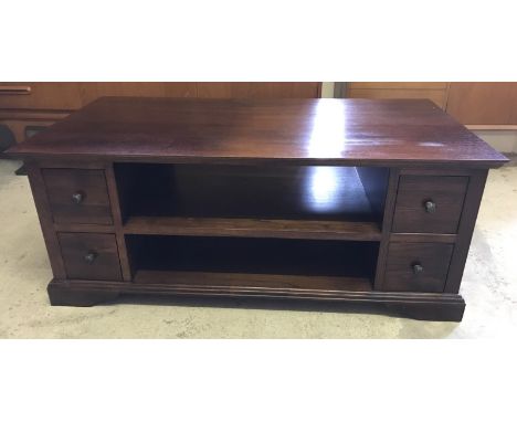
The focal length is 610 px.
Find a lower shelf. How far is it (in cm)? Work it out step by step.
Position in the image: (251, 281)
Endpoints: (134, 278), (370, 285)
Span in pixels = sqrt((370 - 134)**2 + (285 - 278)**2) = 236 px
Actual span ~ 65.4 cm
Depth = focal length * actual span / span in pixels = 610 * 65.4 / 236 = 169.0 cm
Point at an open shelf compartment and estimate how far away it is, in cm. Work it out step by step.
Position in the image: (252, 201)
Endpoints: (119, 197), (382, 203)
Span in pixels = sqrt((382 - 119)**2 + (203 - 197)**2) = 263 px
Actual span ~ 74.4 cm
Depth = focal length * actual span / span in pixels = 610 * 74.4 / 263 = 172.6 cm
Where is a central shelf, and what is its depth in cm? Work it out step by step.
Position in the image: (252, 228)
Endpoints: (124, 225), (380, 232)
Span in pixels = sqrt((380 - 124)**2 + (232 - 225)**2) = 256 px
Actual span ~ 67.6 cm
Depth = focal length * actual span / span in pixels = 610 * 67.6 / 256 = 161.1 cm
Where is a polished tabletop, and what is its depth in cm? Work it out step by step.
Position in the image: (264, 133)
Endpoints: (17, 146), (503, 159)
Span in pixels = sqrt((503 - 17)**2 + (159 - 146)**2) = 486 px
Actual span ~ 129.5 cm
Depth = focal length * actual span / span in pixels = 610 * 129.5 / 486 = 162.5 cm
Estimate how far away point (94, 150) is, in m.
1.529
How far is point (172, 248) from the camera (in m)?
1.834
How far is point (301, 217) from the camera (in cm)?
166.5
